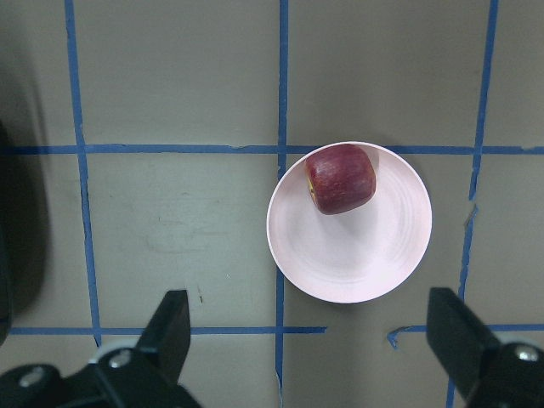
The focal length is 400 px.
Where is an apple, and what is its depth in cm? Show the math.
Location: (341, 174)
Edge pixels: (330, 146), (351, 209)
Size in the image = √((351 - 330)² + (209 - 146)²) = 66 px
Physical size ≈ 7.1 cm
Depth = focal length × physical size / size in the image = 400 × 7.1 / 66 = 43.0 cm
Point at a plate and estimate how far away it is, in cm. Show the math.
Location: (350, 257)
Edge pixels: (267, 222), (431, 222)
Size in the image = 431 - 267 = 164 px
Physical size ≈ 19.6 cm
Depth = focal length × physical size / size in the image = 400 × 19.6 / 164 = 47.8 cm
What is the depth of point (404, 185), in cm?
47.7
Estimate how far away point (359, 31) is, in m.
0.456
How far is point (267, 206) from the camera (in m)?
0.494
